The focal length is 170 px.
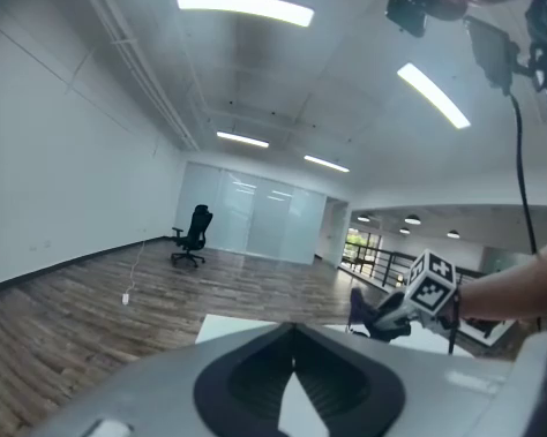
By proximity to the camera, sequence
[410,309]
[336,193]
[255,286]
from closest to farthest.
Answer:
[410,309] → [255,286] → [336,193]

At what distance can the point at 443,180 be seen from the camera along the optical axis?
8.202ft

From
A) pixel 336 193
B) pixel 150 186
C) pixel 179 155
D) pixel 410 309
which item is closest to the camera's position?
pixel 410 309

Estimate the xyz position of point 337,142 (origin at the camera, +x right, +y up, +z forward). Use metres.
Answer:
(1.603, 1.988, 4.189)

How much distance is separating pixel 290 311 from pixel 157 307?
149.5cm

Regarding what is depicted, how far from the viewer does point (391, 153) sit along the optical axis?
12.240ft

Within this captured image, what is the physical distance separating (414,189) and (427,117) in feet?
5.08

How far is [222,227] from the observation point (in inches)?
181.58

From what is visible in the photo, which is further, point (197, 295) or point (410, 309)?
point (197, 295)

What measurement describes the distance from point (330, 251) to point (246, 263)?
2936mm

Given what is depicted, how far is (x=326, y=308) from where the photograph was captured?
217.9 centimetres

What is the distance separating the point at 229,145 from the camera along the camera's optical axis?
470.1 centimetres

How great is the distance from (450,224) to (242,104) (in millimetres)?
6586

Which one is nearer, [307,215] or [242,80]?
[242,80]

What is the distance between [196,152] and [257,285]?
3913mm

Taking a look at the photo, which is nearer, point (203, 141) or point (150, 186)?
point (150, 186)

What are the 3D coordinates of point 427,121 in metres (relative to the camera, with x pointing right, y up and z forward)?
(2.702, 1.854, 2.307)

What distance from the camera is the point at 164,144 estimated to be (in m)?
3.54

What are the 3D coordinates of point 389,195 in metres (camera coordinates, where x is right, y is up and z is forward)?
(2.872, 0.641, 3.849)

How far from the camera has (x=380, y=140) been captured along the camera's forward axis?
11.532 ft

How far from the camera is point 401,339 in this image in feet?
1.41

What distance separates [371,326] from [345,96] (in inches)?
143.90

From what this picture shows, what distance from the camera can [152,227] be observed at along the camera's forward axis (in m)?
3.64
